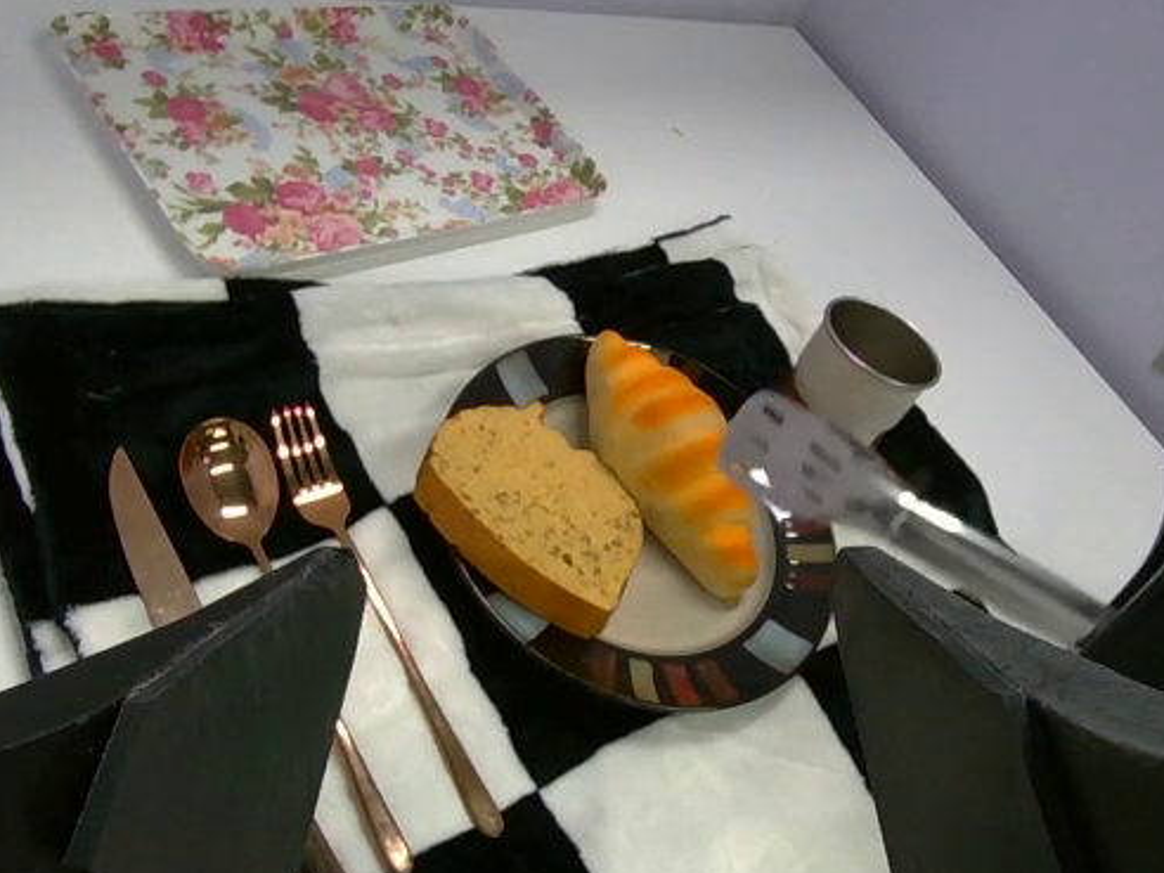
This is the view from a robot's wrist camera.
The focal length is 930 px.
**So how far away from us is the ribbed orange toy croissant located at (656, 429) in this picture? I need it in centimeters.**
I'd say 46.5 centimeters.

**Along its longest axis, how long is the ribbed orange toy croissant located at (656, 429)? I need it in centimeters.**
Probably 15.2 centimeters.

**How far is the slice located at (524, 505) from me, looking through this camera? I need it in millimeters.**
The slice located at (524, 505) sits about 422 millimeters away.

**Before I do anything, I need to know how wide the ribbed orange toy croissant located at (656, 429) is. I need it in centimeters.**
6.1 centimeters or so.

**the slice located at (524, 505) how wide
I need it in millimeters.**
Looks like 111 millimeters.

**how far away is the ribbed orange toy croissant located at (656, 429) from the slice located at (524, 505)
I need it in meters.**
Around 0.083 meters, point to point.

